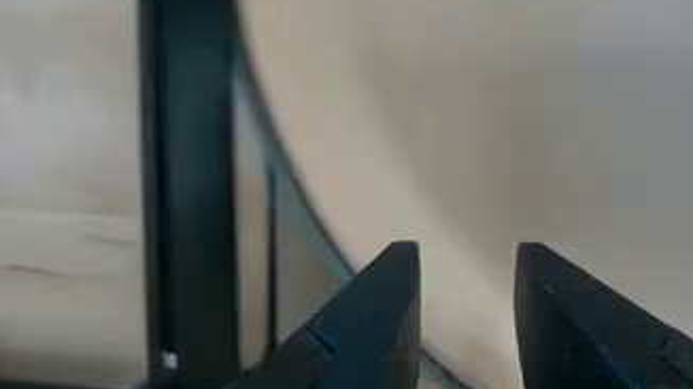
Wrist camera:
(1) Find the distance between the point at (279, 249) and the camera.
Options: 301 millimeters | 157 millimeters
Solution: 301 millimeters
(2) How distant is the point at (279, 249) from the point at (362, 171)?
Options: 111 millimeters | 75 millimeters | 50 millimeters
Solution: 50 millimeters
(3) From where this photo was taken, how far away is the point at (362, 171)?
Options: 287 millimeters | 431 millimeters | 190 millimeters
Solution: 287 millimeters
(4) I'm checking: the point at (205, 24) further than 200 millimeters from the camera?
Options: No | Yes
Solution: Yes
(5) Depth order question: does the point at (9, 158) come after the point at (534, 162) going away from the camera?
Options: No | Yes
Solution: Yes
